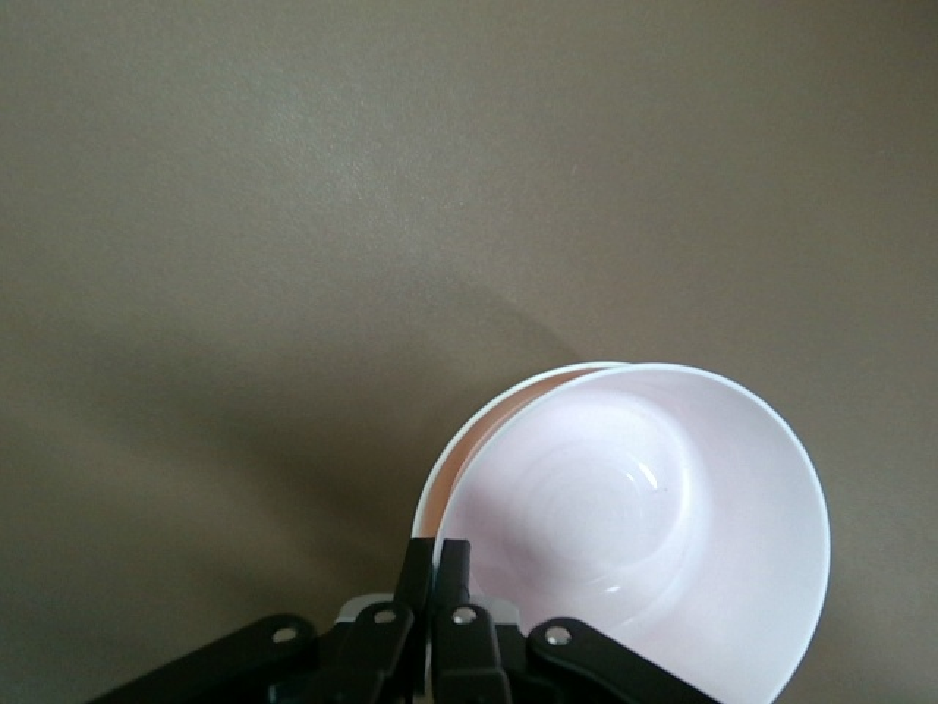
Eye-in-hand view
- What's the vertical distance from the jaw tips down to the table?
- 5.1 cm.
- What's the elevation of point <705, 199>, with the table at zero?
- 0.0 cm.
